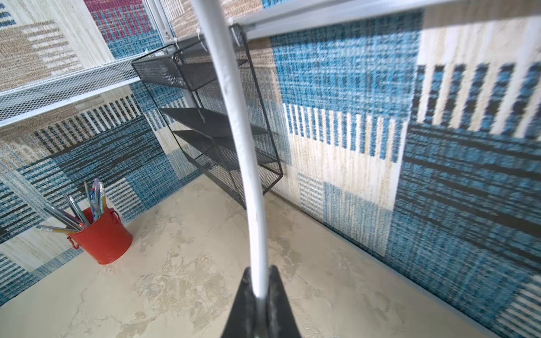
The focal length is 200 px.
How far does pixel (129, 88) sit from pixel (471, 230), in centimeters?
Somewhere around 78.9 cm.
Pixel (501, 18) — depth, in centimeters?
Roughly 16.5 cm from the viewpoint.
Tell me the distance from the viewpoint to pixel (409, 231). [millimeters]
It's roughly 326 mm from the lens.
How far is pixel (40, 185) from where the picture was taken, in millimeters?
Maybe 512 mm.
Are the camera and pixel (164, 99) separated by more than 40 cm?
Yep.
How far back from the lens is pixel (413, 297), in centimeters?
Looks like 33.2 cm.
